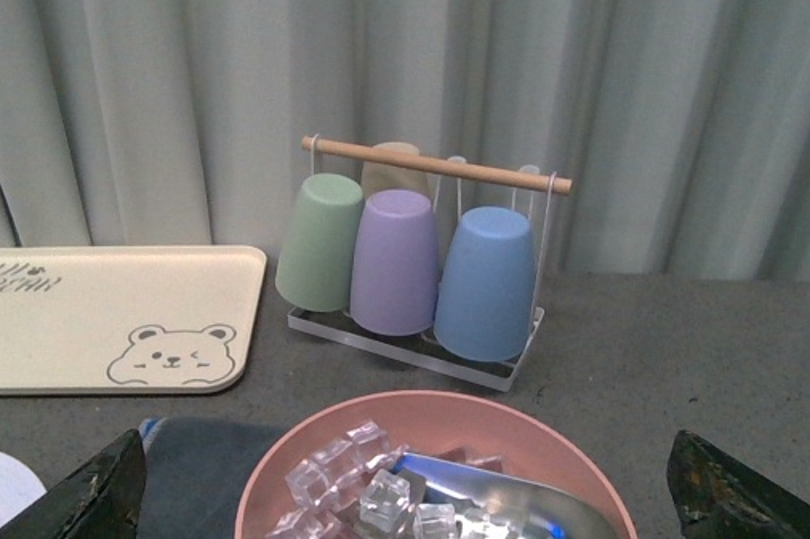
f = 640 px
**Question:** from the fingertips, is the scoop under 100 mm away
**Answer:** No.

